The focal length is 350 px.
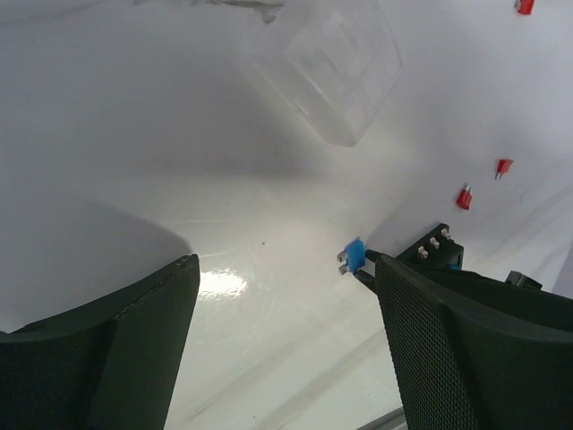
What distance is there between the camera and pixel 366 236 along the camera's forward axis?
225 mm

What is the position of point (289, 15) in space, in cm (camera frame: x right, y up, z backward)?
(0.1, 8.3, -14.3)

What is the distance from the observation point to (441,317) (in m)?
0.089

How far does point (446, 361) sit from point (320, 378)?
17.9cm

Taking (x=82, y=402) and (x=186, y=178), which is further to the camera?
(x=186, y=178)

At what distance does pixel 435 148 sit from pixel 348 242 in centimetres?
9.5

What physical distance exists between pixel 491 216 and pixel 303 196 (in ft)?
0.841

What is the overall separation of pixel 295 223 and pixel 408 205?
10.2 centimetres

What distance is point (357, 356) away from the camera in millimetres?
268

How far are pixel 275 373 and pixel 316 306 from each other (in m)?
0.047

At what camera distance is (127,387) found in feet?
0.297

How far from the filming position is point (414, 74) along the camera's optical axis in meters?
0.204

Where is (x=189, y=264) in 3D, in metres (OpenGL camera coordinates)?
(-0.039, -0.019, -0.140)

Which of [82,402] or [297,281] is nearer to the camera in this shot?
[82,402]

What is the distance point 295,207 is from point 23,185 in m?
0.112

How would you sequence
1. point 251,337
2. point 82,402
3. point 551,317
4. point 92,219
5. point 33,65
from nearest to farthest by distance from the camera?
1. point 82,402
2. point 33,65
3. point 92,219
4. point 551,317
5. point 251,337

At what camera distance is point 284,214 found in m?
0.177

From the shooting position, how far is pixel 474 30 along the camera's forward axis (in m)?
0.227

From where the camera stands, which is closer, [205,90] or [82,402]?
[82,402]

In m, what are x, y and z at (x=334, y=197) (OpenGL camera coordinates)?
(0.027, 0.011, -0.195)

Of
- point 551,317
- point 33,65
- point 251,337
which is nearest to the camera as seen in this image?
point 33,65

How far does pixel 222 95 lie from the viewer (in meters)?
0.137

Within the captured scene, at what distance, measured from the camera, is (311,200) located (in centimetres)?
18.5
